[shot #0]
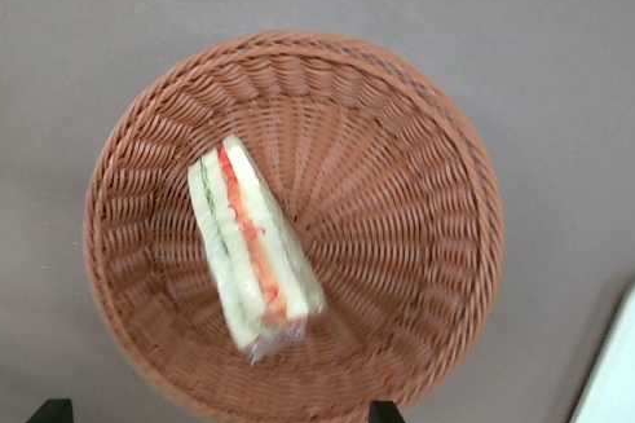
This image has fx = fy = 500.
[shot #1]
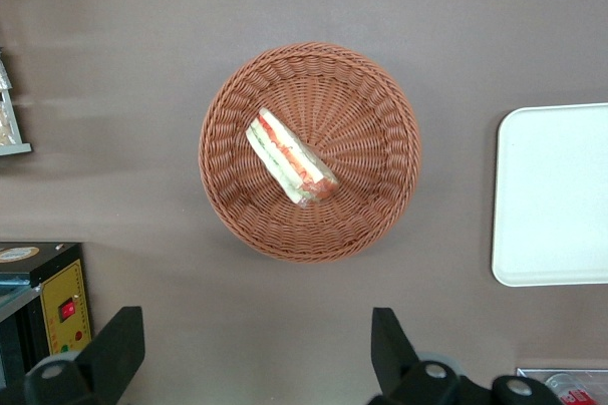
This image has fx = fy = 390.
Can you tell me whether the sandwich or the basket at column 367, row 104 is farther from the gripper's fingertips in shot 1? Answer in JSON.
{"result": "basket"}
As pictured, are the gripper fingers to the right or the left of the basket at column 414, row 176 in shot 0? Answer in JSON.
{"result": "left"}
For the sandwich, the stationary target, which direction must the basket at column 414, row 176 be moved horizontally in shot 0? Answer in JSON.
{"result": "left"}
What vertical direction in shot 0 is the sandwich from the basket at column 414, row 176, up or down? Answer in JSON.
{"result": "down"}
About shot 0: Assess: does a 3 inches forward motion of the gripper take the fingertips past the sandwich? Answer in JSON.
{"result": false}
